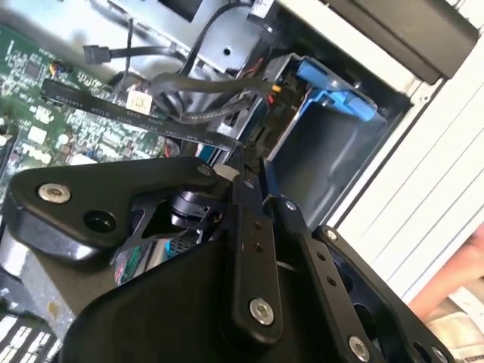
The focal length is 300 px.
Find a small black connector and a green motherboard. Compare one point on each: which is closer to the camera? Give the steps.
Small black connector: pixel (96, 54), depth ~ 23.5 cm
Green motherboard: pixel (44, 134), depth ~ 27.8 cm
Compare the depths: 23.5 < 27.8
Closer to the camera: small black connector
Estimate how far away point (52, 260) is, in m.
0.064
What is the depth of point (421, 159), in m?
0.350
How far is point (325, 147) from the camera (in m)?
0.227
